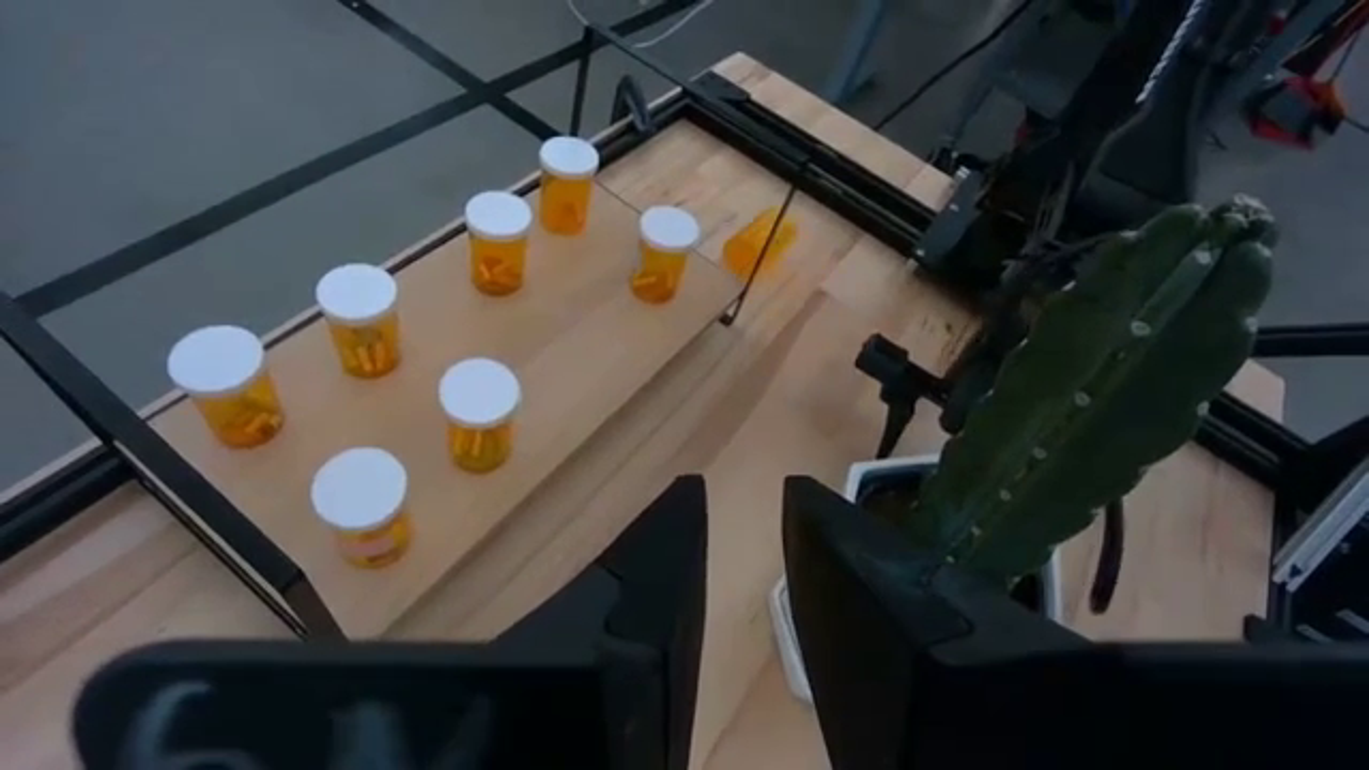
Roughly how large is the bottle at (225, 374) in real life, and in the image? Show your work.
True span: about 7.5 cm
Endpoints: (193, 332), (273, 435)
Apparent span = sqrt((273 - 193)^2 + (435 - 332)^2) = 130 px
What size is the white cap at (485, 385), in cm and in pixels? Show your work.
True span: about 4.5 cm
Endpoints: (452, 420), (506, 365)
Apparent span = sqrt((506 - 452)^2 + (420 - 365)^2) = 77 px
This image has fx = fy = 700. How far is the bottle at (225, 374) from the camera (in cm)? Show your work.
Distance = focal length * true span / apparent span = 700 * 7.5 / 130 = 40.4 cm
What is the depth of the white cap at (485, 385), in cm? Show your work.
Distance = focal length * true span / apparent span = 700 * 4.5 / 77 = 40.9 cm
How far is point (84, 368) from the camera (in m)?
0.286
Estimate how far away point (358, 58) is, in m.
2.097
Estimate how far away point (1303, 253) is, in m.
2.555
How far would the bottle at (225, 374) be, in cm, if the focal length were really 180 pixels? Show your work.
Distance = focal length * true span / apparent span = 180 * 7.5 / 130 = 10.4 cm
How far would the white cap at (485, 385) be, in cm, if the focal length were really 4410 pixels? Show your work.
Distance = focal length * true span / apparent span = 4410 * 4.5 / 77 = 257.7 cm
